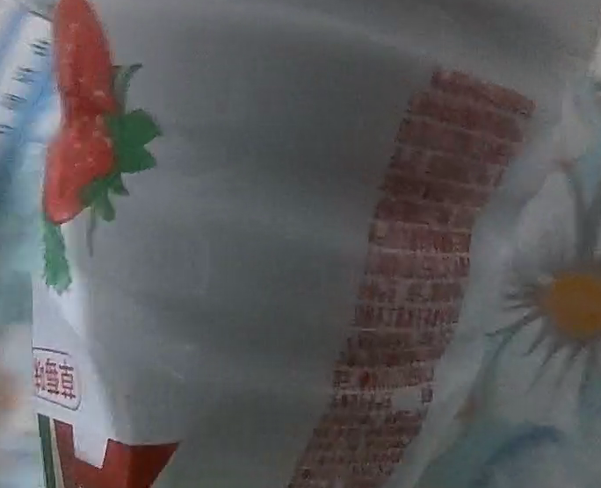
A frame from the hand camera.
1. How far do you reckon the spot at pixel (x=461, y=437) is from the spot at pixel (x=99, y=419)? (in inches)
Approximately 3.5 in.
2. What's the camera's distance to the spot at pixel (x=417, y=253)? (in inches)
Approximately 2.3 in.
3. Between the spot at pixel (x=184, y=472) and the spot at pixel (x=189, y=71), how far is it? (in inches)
Approximately 1.8 in.
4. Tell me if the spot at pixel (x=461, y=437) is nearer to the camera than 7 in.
Yes.
